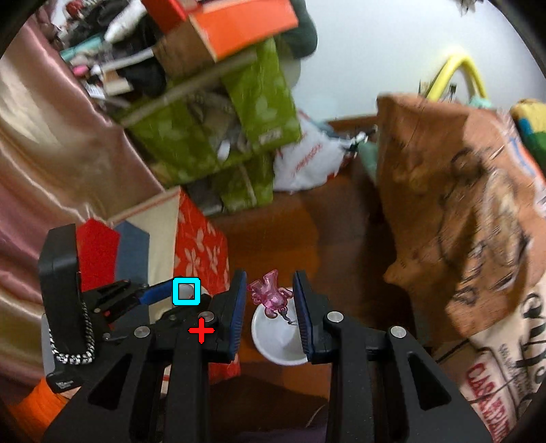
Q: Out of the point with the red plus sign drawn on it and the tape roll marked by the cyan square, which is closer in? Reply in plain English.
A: The point with the red plus sign drawn on it is closer to the camera.
